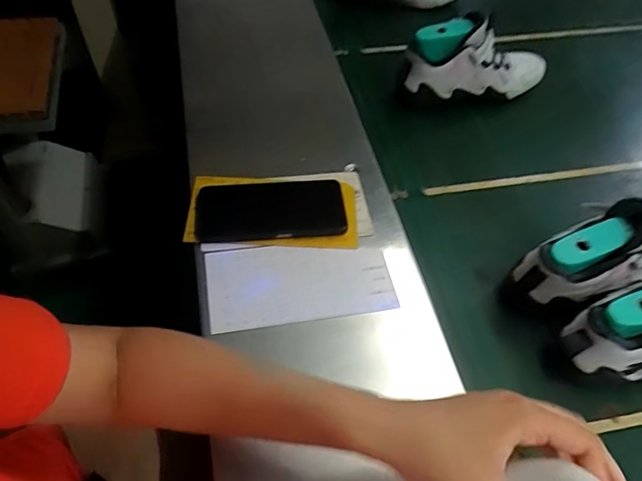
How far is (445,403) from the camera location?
0.28 meters

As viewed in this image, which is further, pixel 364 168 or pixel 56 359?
pixel 364 168

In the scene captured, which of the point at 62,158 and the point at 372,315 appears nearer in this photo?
the point at 372,315

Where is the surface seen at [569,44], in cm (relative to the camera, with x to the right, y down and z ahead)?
(41.0, -32.3, 80.8)

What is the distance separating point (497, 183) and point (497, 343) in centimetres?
22.5

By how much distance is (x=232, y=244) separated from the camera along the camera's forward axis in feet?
1.66

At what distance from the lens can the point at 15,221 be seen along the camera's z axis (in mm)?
1142

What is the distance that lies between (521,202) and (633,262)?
175mm

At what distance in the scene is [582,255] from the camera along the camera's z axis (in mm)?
443

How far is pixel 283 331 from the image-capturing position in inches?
17.99

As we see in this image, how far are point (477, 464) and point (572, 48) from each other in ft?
2.55

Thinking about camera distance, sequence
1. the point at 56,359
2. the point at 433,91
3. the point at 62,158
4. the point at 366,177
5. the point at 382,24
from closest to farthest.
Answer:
the point at 56,359
the point at 366,177
the point at 433,91
the point at 382,24
the point at 62,158

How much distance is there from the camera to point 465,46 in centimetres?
63.3

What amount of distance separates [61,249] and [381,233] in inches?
42.19

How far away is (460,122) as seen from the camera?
0.71 m

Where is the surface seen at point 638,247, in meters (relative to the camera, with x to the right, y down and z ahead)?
(0.291, 0.007, 0.446)

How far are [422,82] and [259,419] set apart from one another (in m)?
0.52

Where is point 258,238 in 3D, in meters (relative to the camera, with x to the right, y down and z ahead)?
(-0.070, -0.002, 0.513)

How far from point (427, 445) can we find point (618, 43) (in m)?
0.85

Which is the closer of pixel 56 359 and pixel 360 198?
pixel 56 359

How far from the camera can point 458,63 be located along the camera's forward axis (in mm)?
646

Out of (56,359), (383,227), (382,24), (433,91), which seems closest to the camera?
(56,359)

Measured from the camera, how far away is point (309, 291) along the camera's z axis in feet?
1.58
